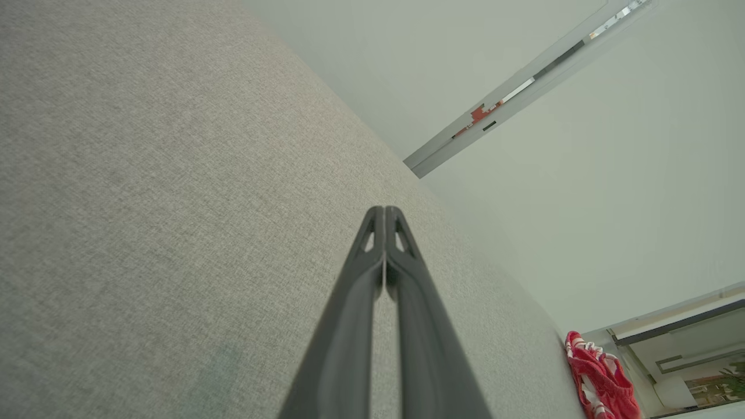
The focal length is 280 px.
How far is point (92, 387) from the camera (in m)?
0.115
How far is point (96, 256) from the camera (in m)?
0.137
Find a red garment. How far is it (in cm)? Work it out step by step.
Position in the image: (603, 384)
Endpoints: (575, 384), (622, 370)
Size in the image = sqrt((622 - 575)^2 + (384 - 370)^2) = 49 px
Actual size ≈ 8.2 cm
Distance from the camera = focal length * actual size / size in the image = 280 * 8.2 / 49 = 46.9 cm
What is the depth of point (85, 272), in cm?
13.1
